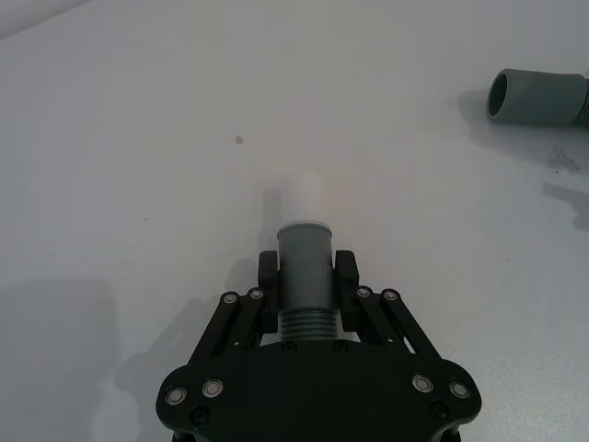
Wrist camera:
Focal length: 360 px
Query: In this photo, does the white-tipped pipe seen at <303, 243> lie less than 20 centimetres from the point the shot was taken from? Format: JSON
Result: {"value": true}
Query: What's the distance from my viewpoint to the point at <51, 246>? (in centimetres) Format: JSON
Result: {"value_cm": 17.4}
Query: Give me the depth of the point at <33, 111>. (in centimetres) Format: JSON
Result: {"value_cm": 20.6}
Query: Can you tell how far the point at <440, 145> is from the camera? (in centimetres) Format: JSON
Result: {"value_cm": 21.6}
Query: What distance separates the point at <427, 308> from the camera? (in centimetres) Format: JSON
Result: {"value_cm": 17.3}
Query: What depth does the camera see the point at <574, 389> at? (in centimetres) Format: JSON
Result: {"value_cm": 15.9}
